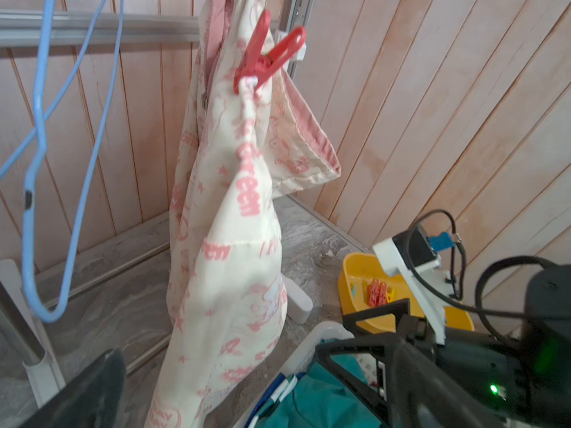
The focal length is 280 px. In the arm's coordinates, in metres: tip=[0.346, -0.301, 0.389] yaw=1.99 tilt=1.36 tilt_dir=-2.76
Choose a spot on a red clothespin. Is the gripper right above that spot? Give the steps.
Red clothespin: pixel (267, 57)
Where the gripper would land: below the picture
Offset right in the picture: about -0.003 m
Offset up in the picture: about 0.146 m
Picture right, in the arm's axes = (cos(yaw), sin(yaw)) = (cos(1.99), sin(1.99)) = (-0.407, 0.913)
Picture up, in the arm's axes = (-sin(yaw), cos(yaw)) = (-0.913, -0.407)
Move = offset right * picture right + offset up * picture up = -0.003 * (-0.407, 0.913) + 0.146 * (-0.913, -0.407) = (-0.132, -0.062) m
Target = tip + move = (0.346, -0.301) + (-0.132, -0.062) = (0.214, -0.363) m
Length of the move = sqrt((-0.132)^2 + (-0.062)^2) = 0.146 m
Lined up (within 0.02 m)? 0.146 >= 0.02, so no
